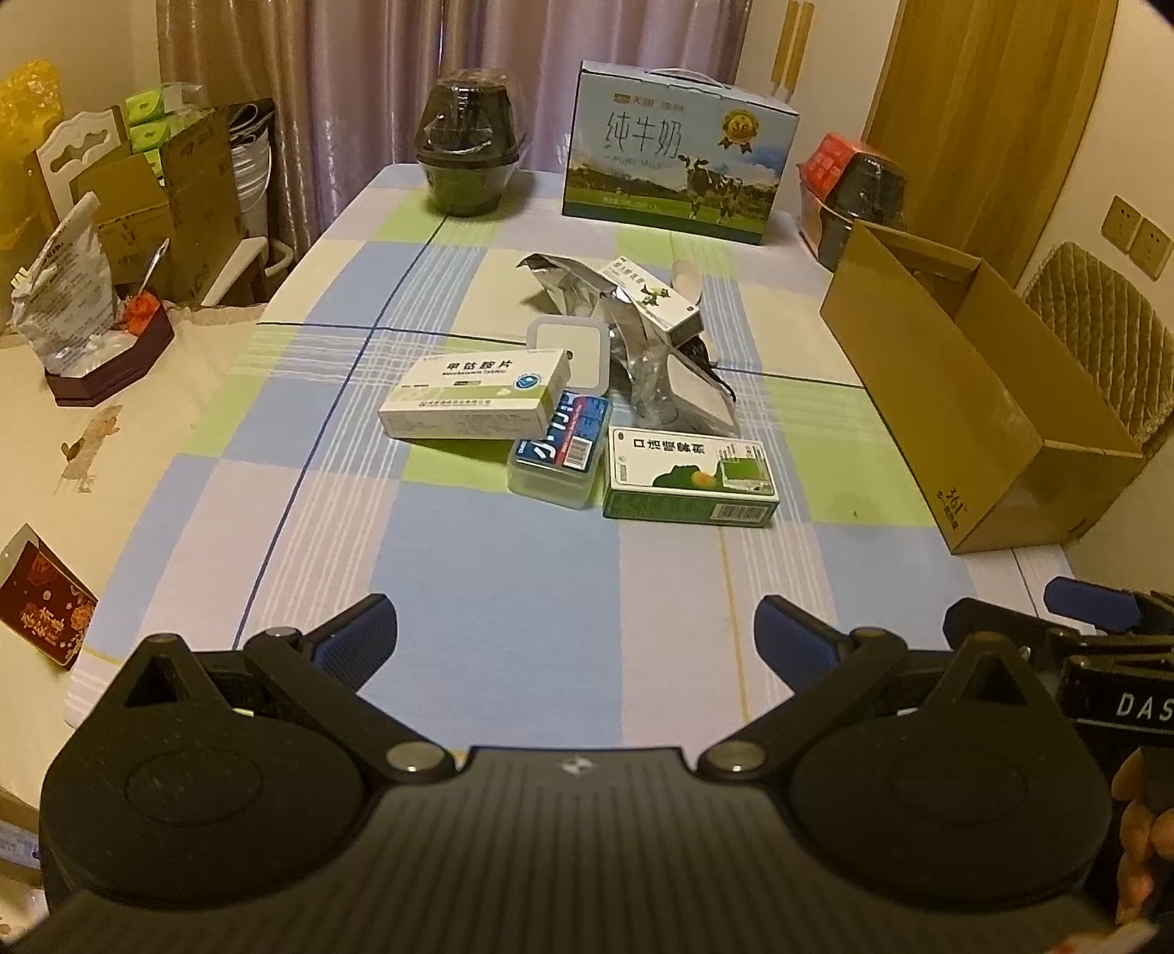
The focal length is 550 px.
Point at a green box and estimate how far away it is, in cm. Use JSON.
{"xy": [662, 475], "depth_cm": 33.9}
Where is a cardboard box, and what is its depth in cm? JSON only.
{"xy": [1012, 445], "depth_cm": 29.3}
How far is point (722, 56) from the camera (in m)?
1.145
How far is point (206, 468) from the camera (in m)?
0.331
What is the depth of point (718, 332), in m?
0.512
